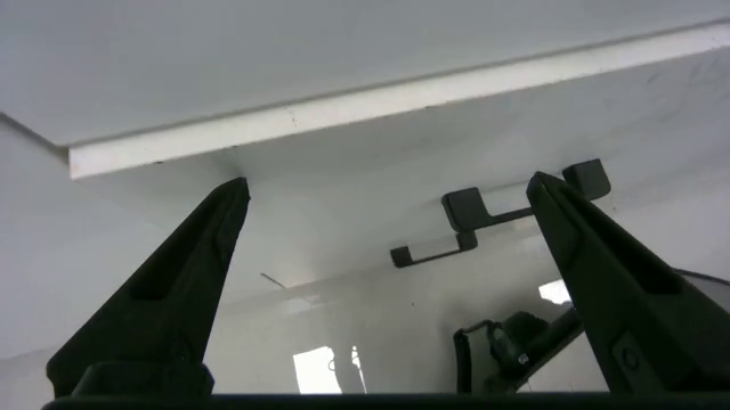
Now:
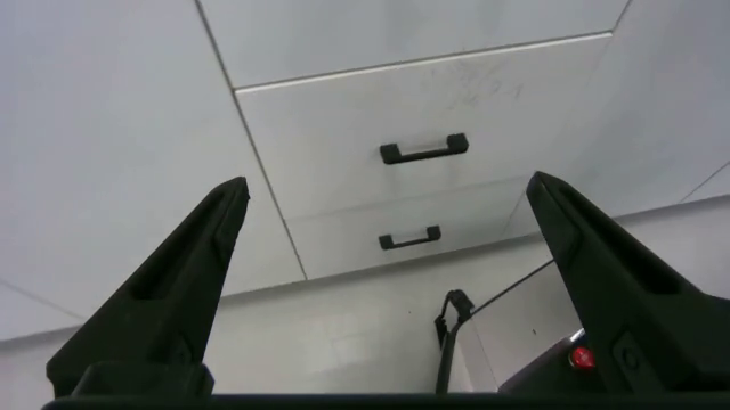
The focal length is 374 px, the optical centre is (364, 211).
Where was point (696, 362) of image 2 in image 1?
on the gripper
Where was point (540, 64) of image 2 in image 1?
out of view
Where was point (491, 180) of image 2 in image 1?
hidden
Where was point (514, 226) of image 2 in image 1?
hidden
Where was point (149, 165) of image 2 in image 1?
out of view
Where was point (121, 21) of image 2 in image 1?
out of view
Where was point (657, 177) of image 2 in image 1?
out of view
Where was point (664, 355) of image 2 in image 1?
on the gripper
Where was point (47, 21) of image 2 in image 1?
out of view
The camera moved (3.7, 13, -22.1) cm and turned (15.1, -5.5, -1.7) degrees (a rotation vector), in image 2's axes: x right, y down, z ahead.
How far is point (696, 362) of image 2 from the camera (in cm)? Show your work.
Same point in image 1: it moves with the camera, so can't triangulate
Depth ≈ 6.6 cm
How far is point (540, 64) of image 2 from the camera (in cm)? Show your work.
Same point in image 1: out of view, so can't triangulate
Depth ≈ 38.3 cm
